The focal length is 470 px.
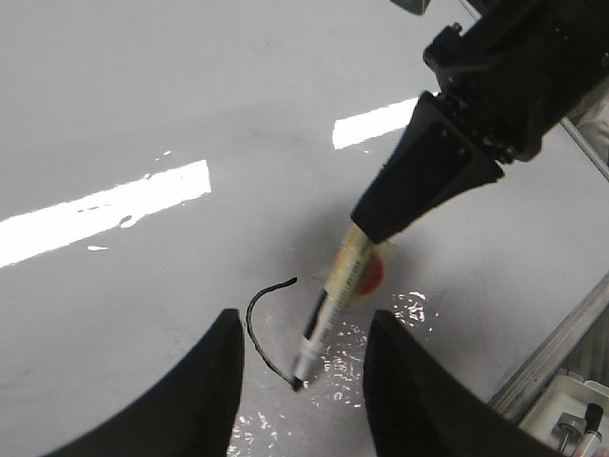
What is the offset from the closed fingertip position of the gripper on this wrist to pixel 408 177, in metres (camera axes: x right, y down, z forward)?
(0.053, -0.049, 0.121)

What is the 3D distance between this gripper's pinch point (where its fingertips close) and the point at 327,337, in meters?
0.160

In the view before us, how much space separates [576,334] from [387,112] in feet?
0.805

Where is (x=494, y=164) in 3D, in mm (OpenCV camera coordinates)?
(89, -21, 222)

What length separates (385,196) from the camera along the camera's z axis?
0.800 feet

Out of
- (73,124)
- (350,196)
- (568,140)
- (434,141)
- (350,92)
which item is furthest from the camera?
(568,140)

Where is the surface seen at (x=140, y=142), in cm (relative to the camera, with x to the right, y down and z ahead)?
(-9.9, -4.0, 28.4)

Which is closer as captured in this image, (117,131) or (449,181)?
(449,181)

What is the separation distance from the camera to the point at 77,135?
0.871 feet

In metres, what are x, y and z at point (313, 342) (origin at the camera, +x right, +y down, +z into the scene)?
(0.005, 0.075, 0.266)

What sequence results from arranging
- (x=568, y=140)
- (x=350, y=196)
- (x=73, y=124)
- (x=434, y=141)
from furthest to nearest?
(x=568, y=140)
(x=350, y=196)
(x=73, y=124)
(x=434, y=141)

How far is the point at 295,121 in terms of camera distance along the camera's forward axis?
36.1cm

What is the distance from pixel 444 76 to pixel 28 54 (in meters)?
0.234

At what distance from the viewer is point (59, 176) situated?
0.819 feet

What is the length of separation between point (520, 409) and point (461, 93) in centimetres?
23.3

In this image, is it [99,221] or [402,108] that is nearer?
[99,221]

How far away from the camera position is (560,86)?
7.63 inches

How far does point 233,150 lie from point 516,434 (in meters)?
0.271

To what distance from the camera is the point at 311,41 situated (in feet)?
1.363

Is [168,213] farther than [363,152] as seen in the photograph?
No

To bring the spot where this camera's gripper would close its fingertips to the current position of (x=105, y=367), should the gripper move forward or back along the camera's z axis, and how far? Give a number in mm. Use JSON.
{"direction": "forward", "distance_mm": 102}

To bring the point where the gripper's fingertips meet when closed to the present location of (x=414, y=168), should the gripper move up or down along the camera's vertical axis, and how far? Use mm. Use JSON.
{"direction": "up", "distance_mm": 54}

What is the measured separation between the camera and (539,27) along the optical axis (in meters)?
0.194

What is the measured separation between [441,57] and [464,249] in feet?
0.701

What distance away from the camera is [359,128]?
1.294ft

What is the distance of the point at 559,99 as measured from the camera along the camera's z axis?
0.642 feet

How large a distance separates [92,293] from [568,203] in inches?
17.98
